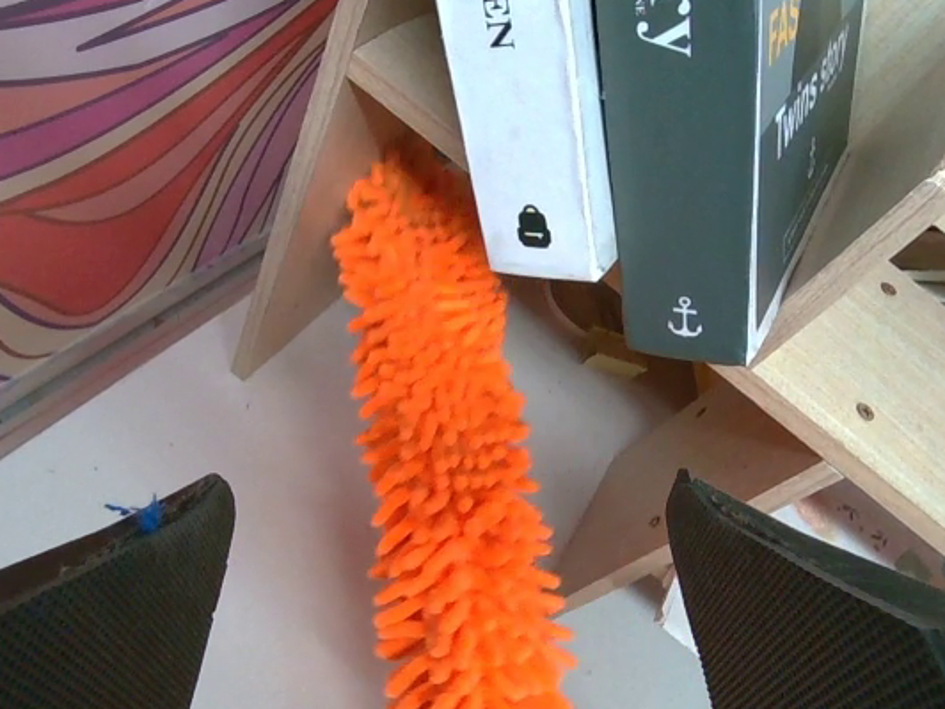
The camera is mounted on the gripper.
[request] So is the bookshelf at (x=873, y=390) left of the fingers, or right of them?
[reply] right
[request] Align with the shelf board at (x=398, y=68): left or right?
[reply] left
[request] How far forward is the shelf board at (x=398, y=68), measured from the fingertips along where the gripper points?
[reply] around 7.1 inches
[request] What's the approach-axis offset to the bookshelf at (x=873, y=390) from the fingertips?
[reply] around 4.2 inches
